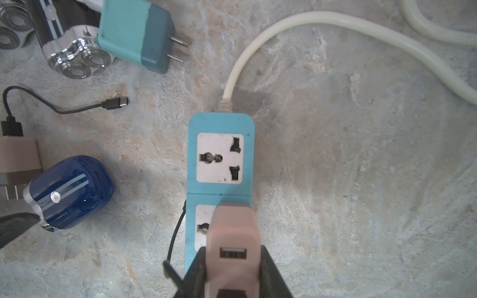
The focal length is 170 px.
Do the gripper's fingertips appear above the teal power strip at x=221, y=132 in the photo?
no
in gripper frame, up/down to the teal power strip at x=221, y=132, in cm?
up: 5.1
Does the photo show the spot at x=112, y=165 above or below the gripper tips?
above
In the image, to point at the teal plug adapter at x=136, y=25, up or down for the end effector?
up
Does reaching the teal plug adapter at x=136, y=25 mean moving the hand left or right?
left
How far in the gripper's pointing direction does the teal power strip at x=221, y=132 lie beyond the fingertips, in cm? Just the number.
4.7
